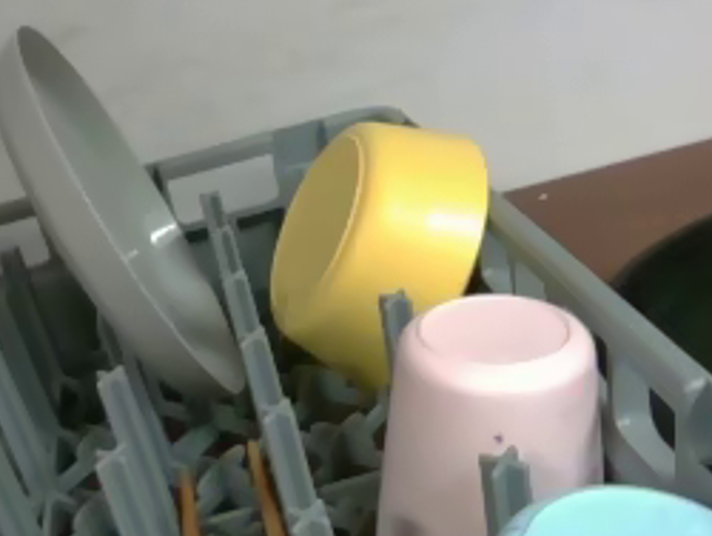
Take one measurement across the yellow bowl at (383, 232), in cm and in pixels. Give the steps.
Actual size ≈ 10.3 cm
Edge pixels: (323, 356), (435, 132)
Apparent size = √((435 - 323)² + (356 - 132)²) = 250 px
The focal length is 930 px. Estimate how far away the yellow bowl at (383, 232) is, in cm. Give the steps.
Distance = focal length × actual size / apparent size = 930 × 10.3 / 250 = 38.3 cm
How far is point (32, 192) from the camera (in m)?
0.330
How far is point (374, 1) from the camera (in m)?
0.564
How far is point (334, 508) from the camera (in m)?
0.359
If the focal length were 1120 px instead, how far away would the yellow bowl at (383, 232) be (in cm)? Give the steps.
Distance = focal length × actual size / apparent size = 1120 × 10.3 / 250 = 46.1 cm
